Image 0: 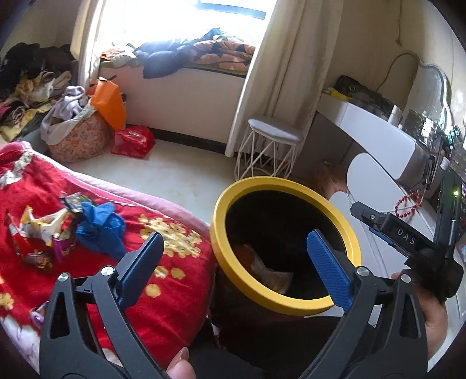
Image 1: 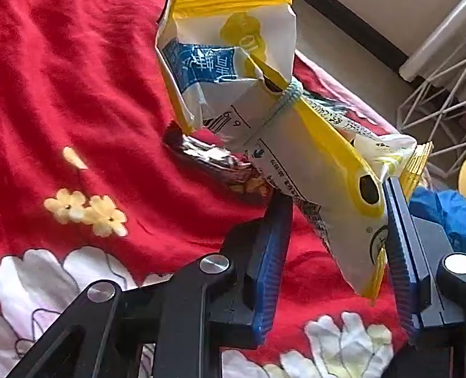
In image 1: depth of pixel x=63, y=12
Maybe 270 mm.

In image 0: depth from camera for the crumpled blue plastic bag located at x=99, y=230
159 mm, roughly.

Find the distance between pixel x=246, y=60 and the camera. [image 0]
It's about 1014 mm away.

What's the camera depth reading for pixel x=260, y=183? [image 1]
257 mm from the camera.

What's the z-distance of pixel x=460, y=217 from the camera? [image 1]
About 161 mm from the camera.

